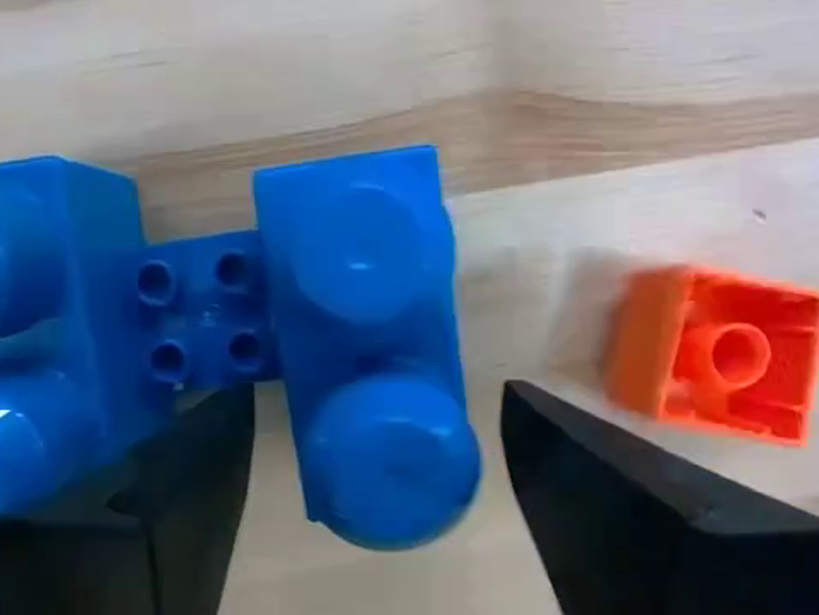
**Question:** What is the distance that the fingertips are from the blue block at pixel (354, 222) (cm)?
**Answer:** About 4.8 cm straight-line.

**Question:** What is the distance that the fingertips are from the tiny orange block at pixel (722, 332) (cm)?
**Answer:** About 7.4 cm straight-line.

